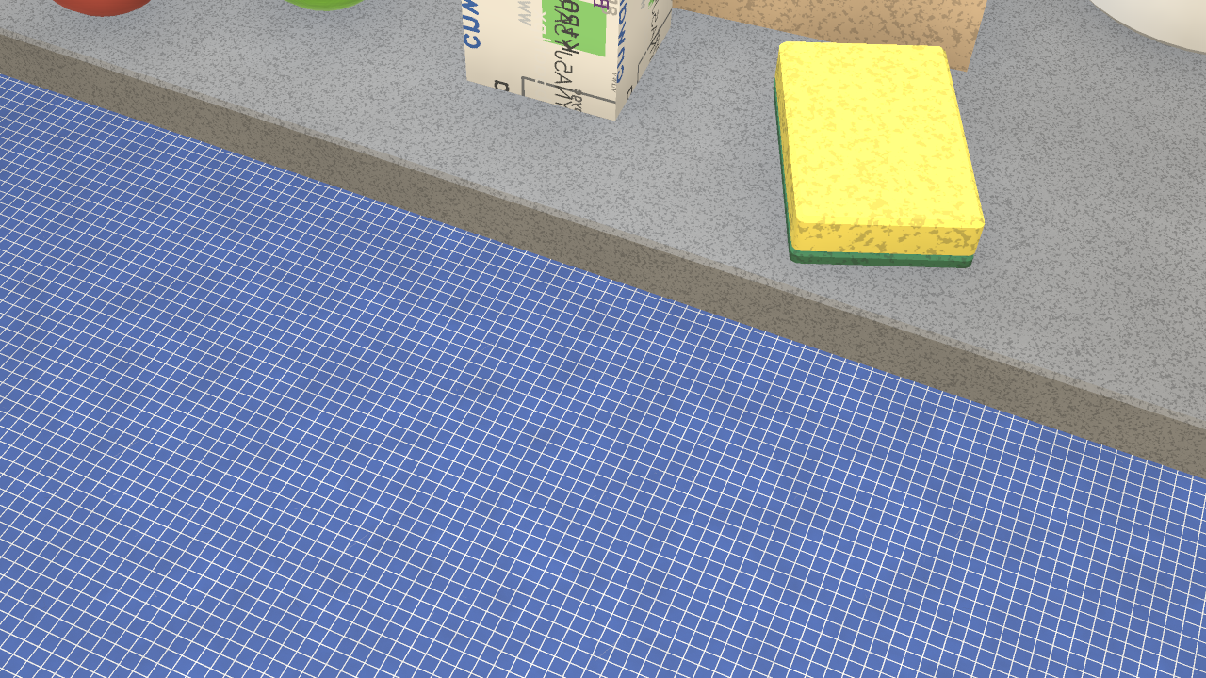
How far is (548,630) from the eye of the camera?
1.404 meters

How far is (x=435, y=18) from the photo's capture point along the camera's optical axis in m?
0.626

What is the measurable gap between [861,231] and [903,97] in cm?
7.7

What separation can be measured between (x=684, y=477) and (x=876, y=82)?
1.004m

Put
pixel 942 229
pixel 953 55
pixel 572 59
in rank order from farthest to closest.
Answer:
1. pixel 953 55
2. pixel 572 59
3. pixel 942 229

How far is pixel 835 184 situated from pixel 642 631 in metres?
0.956

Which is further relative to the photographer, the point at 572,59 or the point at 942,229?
the point at 572,59

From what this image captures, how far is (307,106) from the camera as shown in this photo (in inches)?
22.96

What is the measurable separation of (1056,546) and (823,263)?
107.2cm

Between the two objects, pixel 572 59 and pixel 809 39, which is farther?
pixel 809 39

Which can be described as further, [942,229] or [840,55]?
[840,55]

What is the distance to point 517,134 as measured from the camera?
1.886 ft

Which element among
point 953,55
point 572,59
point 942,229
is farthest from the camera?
point 953,55

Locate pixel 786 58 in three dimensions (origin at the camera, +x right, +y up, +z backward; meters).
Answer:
(0.077, 0.118, -0.572)

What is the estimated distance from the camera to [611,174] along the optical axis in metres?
0.560

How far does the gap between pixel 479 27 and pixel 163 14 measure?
0.160 metres

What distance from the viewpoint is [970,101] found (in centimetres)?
59.6

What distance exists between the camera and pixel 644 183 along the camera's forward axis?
557mm

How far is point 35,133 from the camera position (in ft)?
6.172

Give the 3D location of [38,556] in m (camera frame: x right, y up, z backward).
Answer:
(-0.603, -0.232, -1.447)

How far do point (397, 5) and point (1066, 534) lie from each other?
111.8cm

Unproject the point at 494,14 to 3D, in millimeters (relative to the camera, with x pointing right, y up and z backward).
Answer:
(-45, 135, -563)

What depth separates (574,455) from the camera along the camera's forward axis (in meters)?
1.548
